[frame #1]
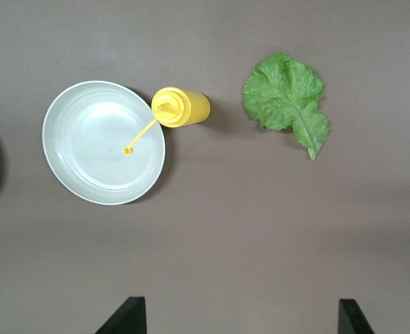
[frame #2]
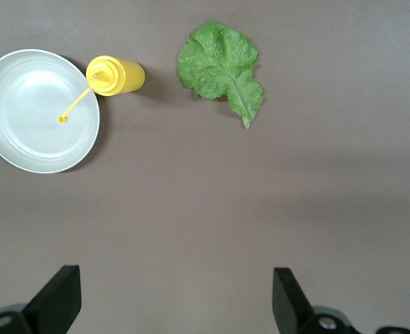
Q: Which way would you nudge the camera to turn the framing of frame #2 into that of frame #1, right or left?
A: left
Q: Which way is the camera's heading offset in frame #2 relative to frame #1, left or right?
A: right
